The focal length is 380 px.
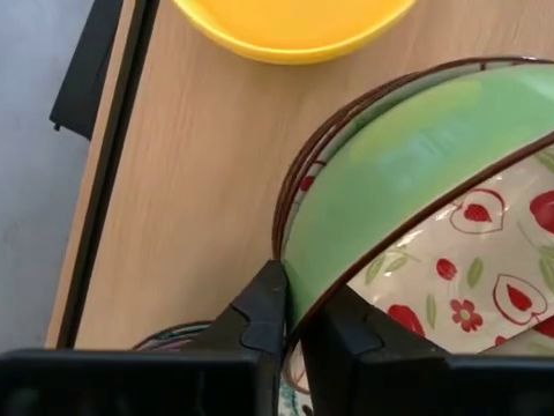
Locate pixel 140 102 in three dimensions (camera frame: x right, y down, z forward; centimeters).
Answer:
(-7.9, -6.1, 21.0)

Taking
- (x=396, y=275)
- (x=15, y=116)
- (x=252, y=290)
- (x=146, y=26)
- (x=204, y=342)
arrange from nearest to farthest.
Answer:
(x=204, y=342)
(x=252, y=290)
(x=396, y=275)
(x=146, y=26)
(x=15, y=116)

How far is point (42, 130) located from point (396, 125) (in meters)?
1.21

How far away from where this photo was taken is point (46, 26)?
1.03 meters

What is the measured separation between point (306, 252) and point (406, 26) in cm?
17.2

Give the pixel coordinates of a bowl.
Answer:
(461, 197)

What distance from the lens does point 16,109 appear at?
104.7 centimetres

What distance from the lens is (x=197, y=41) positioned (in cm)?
20.7

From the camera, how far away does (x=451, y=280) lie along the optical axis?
0.14m

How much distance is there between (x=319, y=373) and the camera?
0.08 meters

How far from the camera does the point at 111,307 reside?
22.2 cm

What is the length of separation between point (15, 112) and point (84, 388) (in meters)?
1.29

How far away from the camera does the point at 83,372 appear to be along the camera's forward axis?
1.30 inches

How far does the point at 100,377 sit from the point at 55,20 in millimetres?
1291

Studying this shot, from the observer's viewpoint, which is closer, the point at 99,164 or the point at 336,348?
the point at 336,348

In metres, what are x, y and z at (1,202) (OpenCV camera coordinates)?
(-0.829, -0.016, 1.071)

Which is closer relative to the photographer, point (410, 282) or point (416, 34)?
point (410, 282)

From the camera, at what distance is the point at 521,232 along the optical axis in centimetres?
14.0
